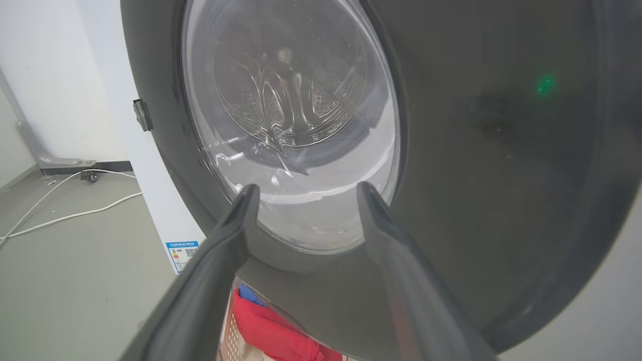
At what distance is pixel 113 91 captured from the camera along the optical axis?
36.8 centimetres

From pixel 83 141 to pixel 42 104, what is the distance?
0.18 metres

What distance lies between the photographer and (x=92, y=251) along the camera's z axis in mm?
694

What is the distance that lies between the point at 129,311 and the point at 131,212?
1.309 feet

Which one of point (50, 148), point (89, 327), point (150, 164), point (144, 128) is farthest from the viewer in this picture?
point (50, 148)

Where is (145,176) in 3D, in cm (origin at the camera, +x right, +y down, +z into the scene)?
(-32.2, 0.3, 45.2)

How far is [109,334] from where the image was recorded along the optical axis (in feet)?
1.67

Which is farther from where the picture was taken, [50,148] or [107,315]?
[50,148]

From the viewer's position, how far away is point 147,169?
0.45 metres

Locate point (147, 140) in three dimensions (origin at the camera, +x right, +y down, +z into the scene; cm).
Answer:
(-29.1, -5.7, 41.4)

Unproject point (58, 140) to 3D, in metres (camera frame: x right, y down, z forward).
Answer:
(-1.031, -0.134, 0.931)

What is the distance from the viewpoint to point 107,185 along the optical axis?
0.97 m

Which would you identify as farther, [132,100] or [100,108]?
[100,108]

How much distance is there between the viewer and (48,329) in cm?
50.6

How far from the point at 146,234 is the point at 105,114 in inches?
20.74

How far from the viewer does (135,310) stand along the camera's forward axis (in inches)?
21.96

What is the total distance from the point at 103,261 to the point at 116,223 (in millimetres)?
170

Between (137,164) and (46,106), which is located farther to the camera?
(46,106)

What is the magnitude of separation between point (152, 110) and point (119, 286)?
0.53 metres

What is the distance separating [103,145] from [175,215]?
2.538 ft

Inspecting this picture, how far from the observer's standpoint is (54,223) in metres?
0.78

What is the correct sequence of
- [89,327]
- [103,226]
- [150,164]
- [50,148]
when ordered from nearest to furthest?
1. [150,164]
2. [89,327]
3. [103,226]
4. [50,148]

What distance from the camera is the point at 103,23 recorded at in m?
0.32
